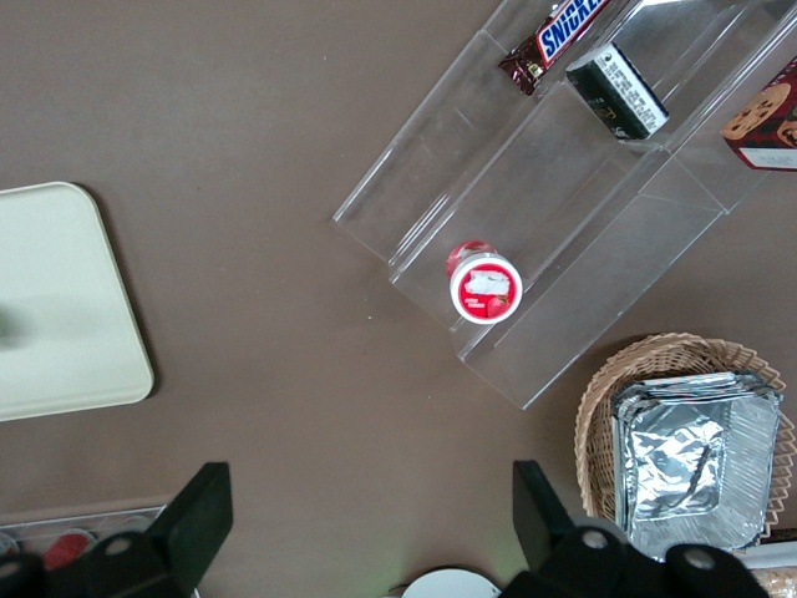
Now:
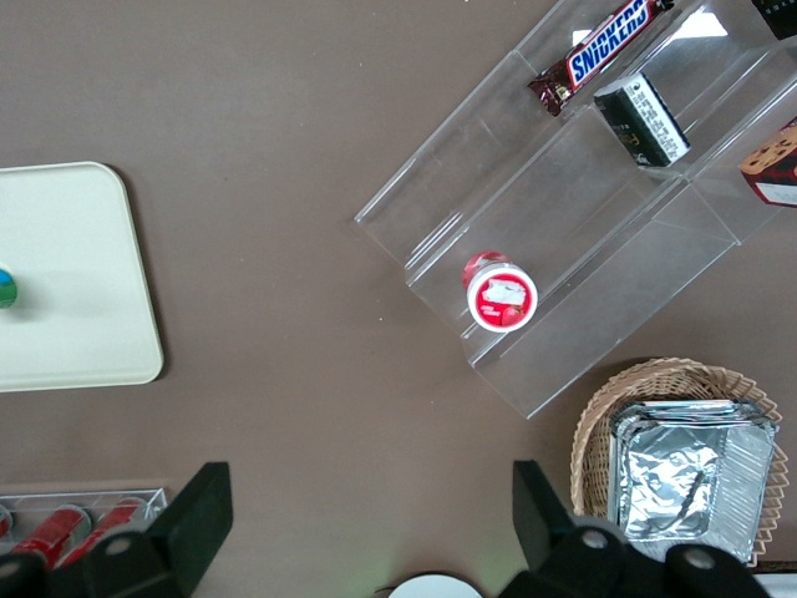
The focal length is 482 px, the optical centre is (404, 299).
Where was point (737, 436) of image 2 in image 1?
[742, 408]
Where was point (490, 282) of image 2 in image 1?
[471, 273]
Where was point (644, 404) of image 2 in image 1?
[644, 383]
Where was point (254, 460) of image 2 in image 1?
[255, 469]
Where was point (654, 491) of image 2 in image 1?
[661, 469]
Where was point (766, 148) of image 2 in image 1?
[748, 111]
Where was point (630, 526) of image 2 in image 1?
[640, 506]
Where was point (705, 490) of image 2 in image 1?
[713, 464]
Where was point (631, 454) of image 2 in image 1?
[635, 434]
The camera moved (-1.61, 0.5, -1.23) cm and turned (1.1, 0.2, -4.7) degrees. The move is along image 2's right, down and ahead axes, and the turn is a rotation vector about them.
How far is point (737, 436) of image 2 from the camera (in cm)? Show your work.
Match in image 1: (742, 408)
Lens distortion: small
Without the rotation = (742, 408) rotated by (-1.1, -0.2, 4.7) degrees = (731, 445)
Disparity in y = 445 - 436 = 9 px, too small to triangulate
Depth: about 52.7 cm
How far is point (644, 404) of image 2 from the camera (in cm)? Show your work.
Match in image 1: (644, 383)
Lens distortion: small
Without the rotation = (644, 383) rotated by (-1.1, -0.2, 4.7) degrees = (635, 412)
Disparity in x = 635 - 644 = -9 px, too small to triangulate
Depth: about 52.1 cm
